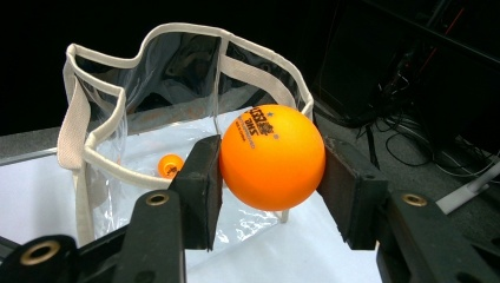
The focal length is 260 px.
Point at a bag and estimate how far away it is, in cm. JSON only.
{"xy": [155, 100], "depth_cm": 39.4}
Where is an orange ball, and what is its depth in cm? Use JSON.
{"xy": [171, 163], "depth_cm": 38.2}
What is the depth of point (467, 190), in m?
1.330
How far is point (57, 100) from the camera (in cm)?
116.3
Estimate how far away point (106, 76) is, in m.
0.296
